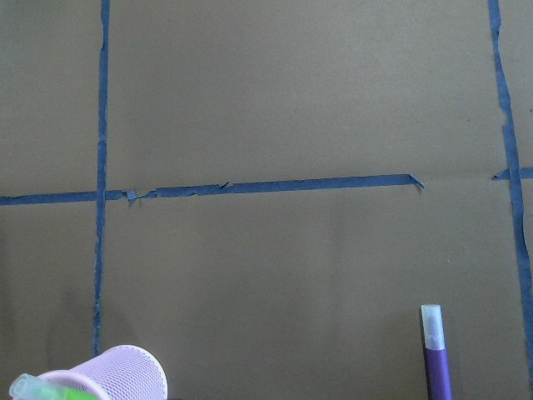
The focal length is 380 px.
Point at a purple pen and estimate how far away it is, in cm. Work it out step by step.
Location: (437, 371)
Opposite edges: (425, 353), (445, 351)
Size in the image = √((445 - 425)² + (353 - 351)²) = 20 px
Physical size ≈ 1.7 cm
Depth = focal length · physical size / size in the image = 380 · 1.7 / 20 = 32.3 cm
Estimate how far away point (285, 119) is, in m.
0.38
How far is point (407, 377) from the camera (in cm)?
33.6
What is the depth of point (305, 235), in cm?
36.4
